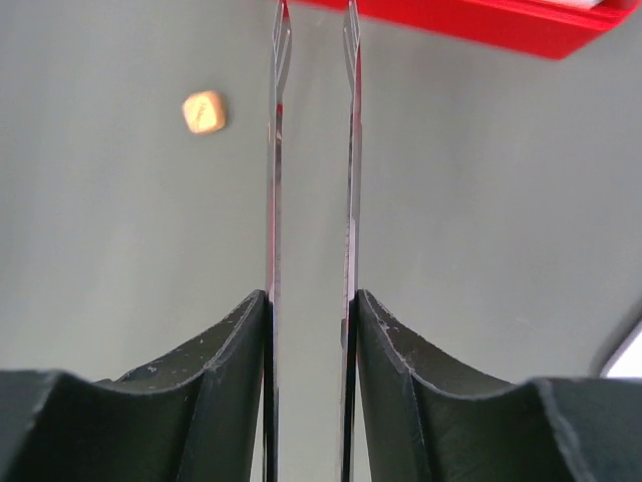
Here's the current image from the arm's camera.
How far off is the red tray seen at 552,30 from the hand's fingertips?
Answer:
226 millimeters
